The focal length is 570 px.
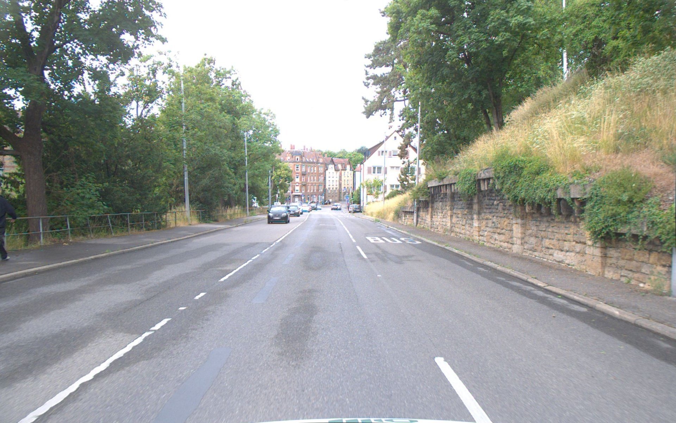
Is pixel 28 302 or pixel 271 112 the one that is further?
pixel 271 112

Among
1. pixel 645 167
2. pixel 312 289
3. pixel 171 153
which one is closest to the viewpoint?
pixel 312 289

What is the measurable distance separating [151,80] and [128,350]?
96.5ft

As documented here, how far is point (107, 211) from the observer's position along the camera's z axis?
2455 cm

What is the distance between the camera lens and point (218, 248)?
19.5 m

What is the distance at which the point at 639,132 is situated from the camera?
13.8 meters

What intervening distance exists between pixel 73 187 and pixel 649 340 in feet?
78.0

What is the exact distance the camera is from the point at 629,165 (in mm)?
12004

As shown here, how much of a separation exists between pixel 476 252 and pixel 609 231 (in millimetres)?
6476

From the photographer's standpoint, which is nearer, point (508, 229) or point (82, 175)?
point (508, 229)

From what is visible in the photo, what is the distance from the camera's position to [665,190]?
416 inches

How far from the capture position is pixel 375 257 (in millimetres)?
16828

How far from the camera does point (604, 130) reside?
13.6m

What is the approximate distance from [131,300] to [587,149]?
37.9 ft

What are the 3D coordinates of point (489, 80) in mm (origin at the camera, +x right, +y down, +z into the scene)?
(7414, -6159, 28842)

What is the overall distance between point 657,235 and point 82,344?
8.97 meters

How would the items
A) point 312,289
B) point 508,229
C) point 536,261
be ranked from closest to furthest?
point 312,289 → point 536,261 → point 508,229

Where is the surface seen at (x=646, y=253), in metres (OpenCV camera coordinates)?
(5.65, 0.81, 10.60)

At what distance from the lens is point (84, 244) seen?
62.1ft

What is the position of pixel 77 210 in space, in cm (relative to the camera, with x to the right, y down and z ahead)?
(-970, 8, 2077)

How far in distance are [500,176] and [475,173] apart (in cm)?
322

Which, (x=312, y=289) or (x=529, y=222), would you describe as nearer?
(x=312, y=289)

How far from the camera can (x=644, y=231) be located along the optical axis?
10189 millimetres
